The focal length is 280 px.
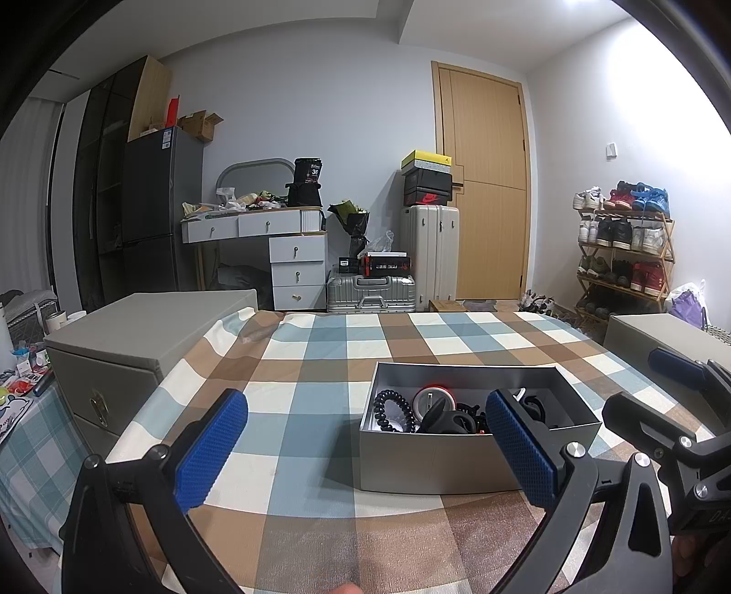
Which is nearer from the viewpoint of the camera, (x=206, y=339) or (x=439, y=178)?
(x=206, y=339)

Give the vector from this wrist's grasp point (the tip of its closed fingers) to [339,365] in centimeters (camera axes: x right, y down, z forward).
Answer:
(-3.7, 3.8, 25.0)

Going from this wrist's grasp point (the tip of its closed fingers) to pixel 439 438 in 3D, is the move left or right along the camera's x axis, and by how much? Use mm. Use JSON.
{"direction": "right", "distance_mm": 45}

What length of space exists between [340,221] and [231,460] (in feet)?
6.14

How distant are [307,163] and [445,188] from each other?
0.89 m

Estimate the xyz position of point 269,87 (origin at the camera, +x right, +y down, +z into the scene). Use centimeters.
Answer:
(-78.1, -181.1, 162.4)

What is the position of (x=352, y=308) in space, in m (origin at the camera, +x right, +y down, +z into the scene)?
(-0.076, -0.022, 1.503)

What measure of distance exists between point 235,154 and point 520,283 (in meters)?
2.68

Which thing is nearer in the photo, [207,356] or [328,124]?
[207,356]

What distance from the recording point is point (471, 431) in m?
0.20

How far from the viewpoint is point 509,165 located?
1.98 metres

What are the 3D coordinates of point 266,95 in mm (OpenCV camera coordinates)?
(-801, -1736, 1646)

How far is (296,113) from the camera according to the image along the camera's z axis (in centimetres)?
173.0

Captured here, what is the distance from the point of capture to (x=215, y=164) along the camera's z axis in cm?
178.2

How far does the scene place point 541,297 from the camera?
1961mm

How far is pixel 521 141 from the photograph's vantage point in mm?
1907

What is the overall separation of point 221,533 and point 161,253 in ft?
6.42

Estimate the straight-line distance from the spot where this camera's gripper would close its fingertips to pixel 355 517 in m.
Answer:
0.11

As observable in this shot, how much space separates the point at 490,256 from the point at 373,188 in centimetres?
114.2

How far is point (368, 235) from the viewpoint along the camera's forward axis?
82.31 inches

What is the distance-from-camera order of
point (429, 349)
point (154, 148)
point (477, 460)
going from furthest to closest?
point (154, 148) → point (429, 349) → point (477, 460)

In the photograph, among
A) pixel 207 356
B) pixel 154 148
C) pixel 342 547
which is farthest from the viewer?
pixel 154 148

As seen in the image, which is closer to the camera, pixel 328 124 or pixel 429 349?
pixel 429 349

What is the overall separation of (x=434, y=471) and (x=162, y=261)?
201.5cm

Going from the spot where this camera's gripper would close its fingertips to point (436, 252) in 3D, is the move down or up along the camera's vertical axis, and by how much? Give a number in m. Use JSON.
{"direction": "up", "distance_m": 0.397}

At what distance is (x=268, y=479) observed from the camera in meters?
0.19

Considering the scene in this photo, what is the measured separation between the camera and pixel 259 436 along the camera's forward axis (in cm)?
23.6
